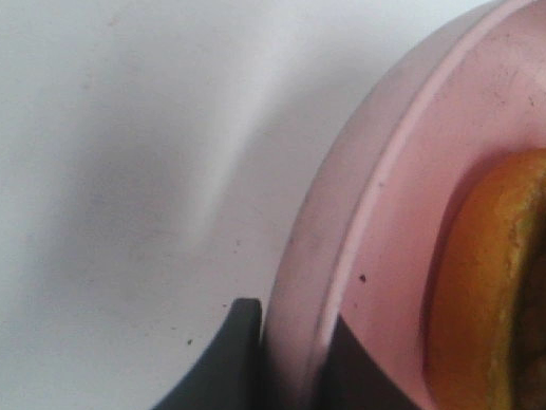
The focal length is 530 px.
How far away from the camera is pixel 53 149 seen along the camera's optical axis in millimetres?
158

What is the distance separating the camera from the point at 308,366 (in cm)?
9.4

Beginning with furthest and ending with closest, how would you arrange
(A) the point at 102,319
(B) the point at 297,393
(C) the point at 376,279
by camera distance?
(A) the point at 102,319, (C) the point at 376,279, (B) the point at 297,393

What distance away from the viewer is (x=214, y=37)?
0.18 m

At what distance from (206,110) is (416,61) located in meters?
0.09

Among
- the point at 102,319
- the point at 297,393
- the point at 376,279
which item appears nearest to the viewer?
the point at 297,393

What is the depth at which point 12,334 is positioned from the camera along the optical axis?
0.16m

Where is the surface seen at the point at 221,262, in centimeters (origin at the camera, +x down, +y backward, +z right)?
(2.1, -19.2, -1.9)

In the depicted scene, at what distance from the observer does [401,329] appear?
5.82 inches

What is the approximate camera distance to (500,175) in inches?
6.02

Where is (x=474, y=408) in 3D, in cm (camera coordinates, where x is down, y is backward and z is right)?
(5.4, -14.2, 5.4)

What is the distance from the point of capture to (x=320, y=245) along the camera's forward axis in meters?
0.10

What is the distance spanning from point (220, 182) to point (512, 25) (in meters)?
0.10

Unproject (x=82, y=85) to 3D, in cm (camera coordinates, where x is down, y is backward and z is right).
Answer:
(-3.6, -16.0, -5.7)

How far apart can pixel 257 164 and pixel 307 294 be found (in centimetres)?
10.4

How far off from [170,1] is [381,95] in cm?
9.3

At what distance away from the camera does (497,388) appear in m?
0.14

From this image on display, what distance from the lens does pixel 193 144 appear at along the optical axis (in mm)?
181

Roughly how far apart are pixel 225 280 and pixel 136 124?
6.4 cm

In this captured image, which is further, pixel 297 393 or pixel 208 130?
pixel 208 130

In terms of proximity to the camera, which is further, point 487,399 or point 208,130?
point 208,130

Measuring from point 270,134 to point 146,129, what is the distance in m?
0.05

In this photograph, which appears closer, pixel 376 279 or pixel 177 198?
pixel 376 279
